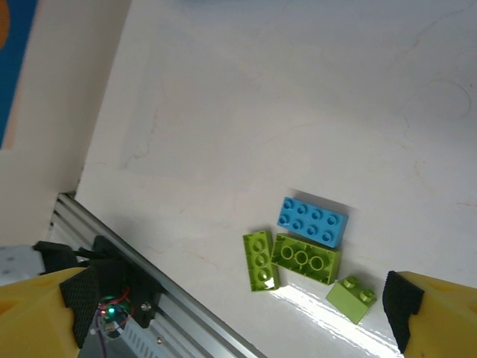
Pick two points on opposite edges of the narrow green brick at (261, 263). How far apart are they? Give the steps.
Actual size ≈ 6.4 cm
Endpoints: (257, 232), (266, 290)
Apparent size = √((266 − 257)² + (290 − 232)²) = 59 px
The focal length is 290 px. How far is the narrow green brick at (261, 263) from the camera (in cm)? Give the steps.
Depth = focal length × actual size ÷ apparent size = 290 × 6.4 ÷ 59 = 31.5 cm
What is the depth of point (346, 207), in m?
0.287
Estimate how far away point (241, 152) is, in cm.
37.3
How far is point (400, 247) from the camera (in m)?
0.255
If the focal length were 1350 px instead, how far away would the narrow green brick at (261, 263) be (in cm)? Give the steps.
Depth = focal length × actual size ÷ apparent size = 1350 × 6.4 ÷ 59 = 146.4 cm
